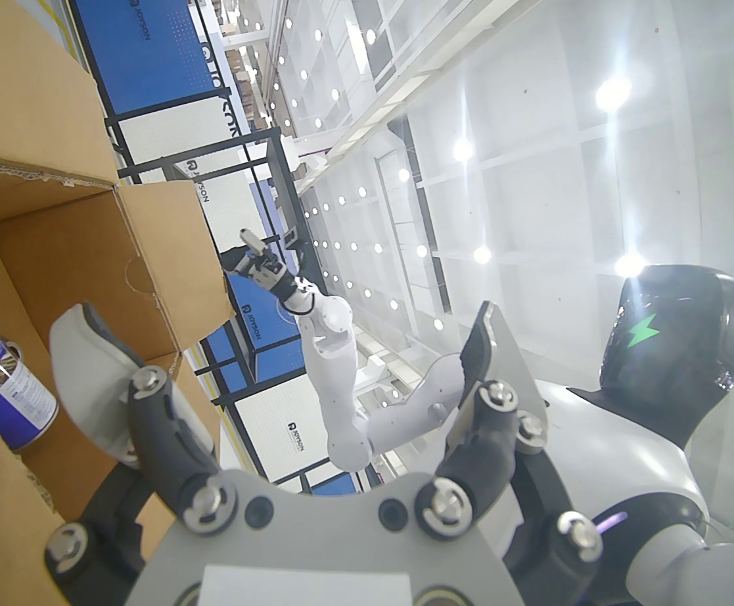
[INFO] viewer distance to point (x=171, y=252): 1.3 feet
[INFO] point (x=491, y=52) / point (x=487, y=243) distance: 8.7 feet
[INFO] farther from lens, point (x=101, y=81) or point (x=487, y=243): Point (x=487, y=243)
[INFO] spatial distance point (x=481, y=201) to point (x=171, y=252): 17.4 feet
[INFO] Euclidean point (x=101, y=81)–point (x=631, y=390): 11.9 feet
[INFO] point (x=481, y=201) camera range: 16.5 feet
